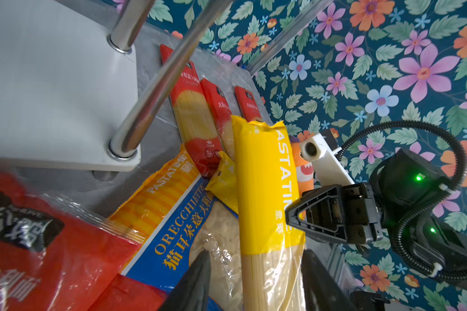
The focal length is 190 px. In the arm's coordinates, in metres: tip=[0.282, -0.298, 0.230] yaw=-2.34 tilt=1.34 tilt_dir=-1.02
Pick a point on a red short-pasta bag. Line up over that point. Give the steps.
Red short-pasta bag: pixel (62, 259)
Going straight down, the gripper lands at: (125, 304)
Offset right in the picture ≈ -0.063 m
Offset up in the picture ≈ 0.018 m
Picture right, in the arm's axes = (cos(yaw), sin(yaw)) = (cos(-2.34), sin(-2.34)) = (-0.696, -0.718)
Picture up, in the arm's axes = (-sin(yaw), cos(yaw)) = (0.718, -0.696)
Move = offset right · picture right + offset up · picture up = -0.063 · (-0.696, -0.718) + 0.018 · (0.718, -0.696) = (0.057, 0.033) m
Goal = tip + move = (0.282, -0.298) + (0.057, 0.033) = (0.339, -0.265) m
Length of the move = √(0.057² + 0.033²) = 0.066 m
Lined up already (within 0.02 m)? 0.066 ≥ 0.02, so no
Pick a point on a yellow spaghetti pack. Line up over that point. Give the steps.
Yellow spaghetti pack: pixel (266, 173)
Going straight down, the gripper lands at: (125, 304)
Offset right in the picture ≈ 0.056 m
Offset up in the picture ≈ 0.106 m
Picture right, in the arm's axes = (cos(yaw), sin(yaw)) = (cos(-2.34), sin(-2.34)) = (-0.696, -0.718)
Picture up, in the arm's axes = (-sin(yaw), cos(yaw)) = (0.718, -0.696)
Move = offset right · picture right + offset up · picture up = 0.056 · (-0.696, -0.718) + 0.106 · (0.718, -0.696) = (0.037, -0.114) m
Goal = tip + move = (0.282, -0.298) + (0.037, -0.114) = (0.319, -0.412) m
Length of the move = √(0.037² + (-0.114)²) = 0.120 m
Lined up already (within 0.02 m)? 0.120 ≥ 0.02, so no
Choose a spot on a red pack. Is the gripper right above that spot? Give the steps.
Red pack: pixel (199, 133)
Going straight down, the gripper lands at: (125, 304)
Offset right in the picture ≈ 0.024 m
Offset up in the picture ≈ 0.260 m
Picture right, in the arm's axes = (cos(yaw), sin(yaw)) = (cos(-2.34), sin(-2.34)) = (-0.696, -0.718)
Picture up, in the arm's axes = (-sin(yaw), cos(yaw)) = (0.718, -0.696)
Move = offset right · picture right + offset up · picture up = 0.024 · (-0.696, -0.718) + 0.260 · (0.718, -0.696) = (0.170, -0.198) m
Goal = tip + move = (0.282, -0.298) + (0.170, -0.198) = (0.452, -0.496) m
Length of the move = √(0.170² + (-0.198)²) = 0.261 m
Lined up (within 0.02 m)? 0.261 ≥ 0.02, so no
